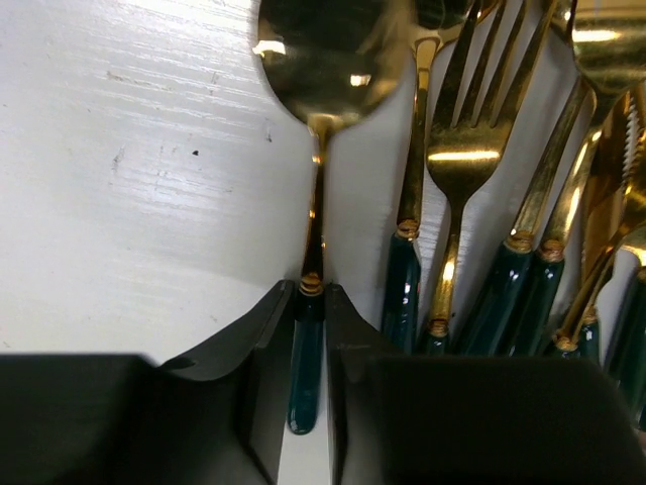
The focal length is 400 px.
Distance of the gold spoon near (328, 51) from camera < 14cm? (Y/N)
Y.
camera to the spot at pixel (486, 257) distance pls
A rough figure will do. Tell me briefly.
About 14cm from the camera.
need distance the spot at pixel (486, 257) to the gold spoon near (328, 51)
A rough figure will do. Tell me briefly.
Straight line: 9cm.
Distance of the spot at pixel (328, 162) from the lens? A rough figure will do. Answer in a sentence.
I'd say 12cm.
